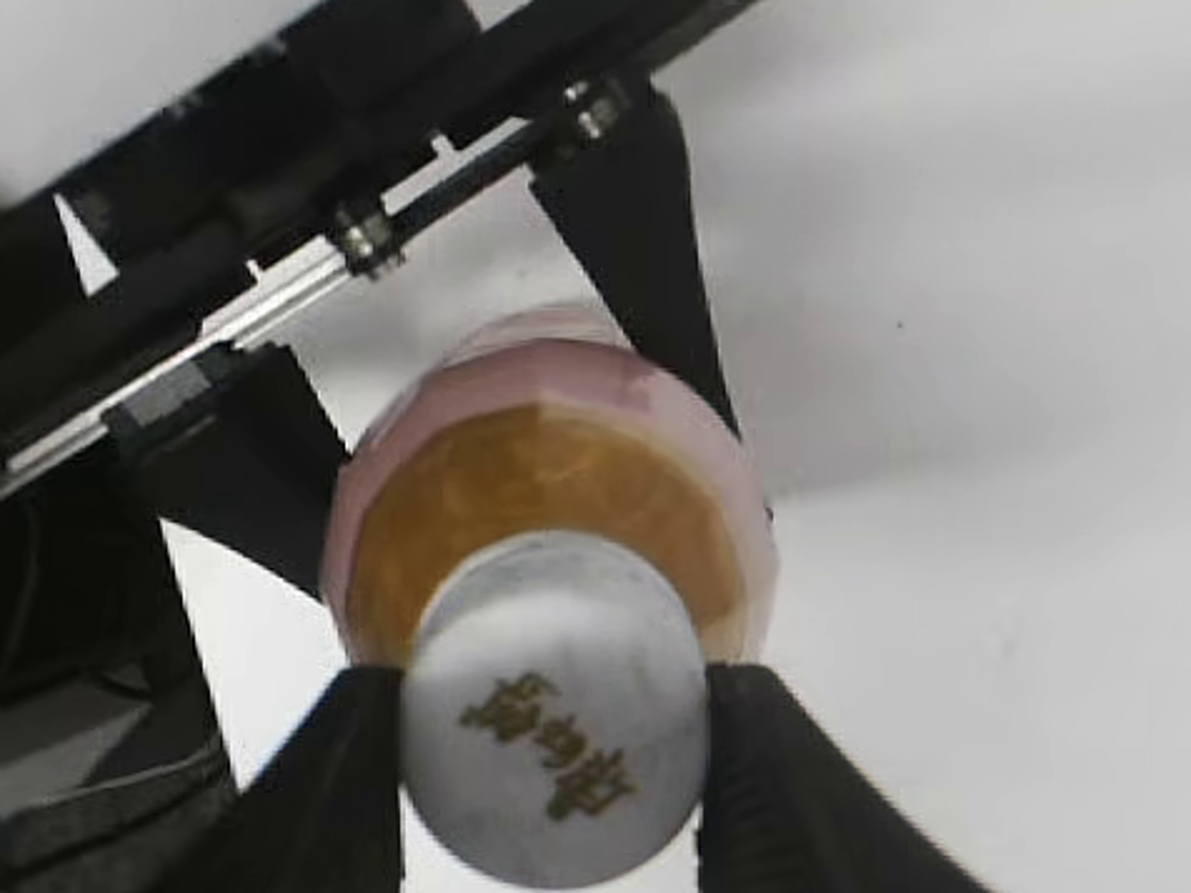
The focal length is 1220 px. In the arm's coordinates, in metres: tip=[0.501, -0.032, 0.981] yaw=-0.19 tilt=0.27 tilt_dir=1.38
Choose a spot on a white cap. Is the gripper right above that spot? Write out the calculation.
White cap: pixel (556, 739)
Going straight down, the gripper lands at: (557, 759)
Error right in the image ~ -0.001 m
Error up in the image ~ 0.009 m
Image right, in the arm's axes = (cos(yaw), sin(yaw)) = (cos(-0.19), sin(-0.19)) = (0.982, -0.189)
Image up, in the arm's axes = (-sin(yaw), cos(yaw)) = (0.189, 0.982)
Move = error right * image right + error up * image up = -0.001 * (0.982, -0.189) + 0.009 * (0.189, 0.982) = (0.001, 0.009) m
Target = tip + move = (0.501, -0.032) + (0.001, 0.009) = (0.502, -0.023) m
Length of the move = sqrt(0.001**2 + 0.009**2) = 0.009 m
Lined up (within 0.02 m)? 0.009 < 0.02, so yes
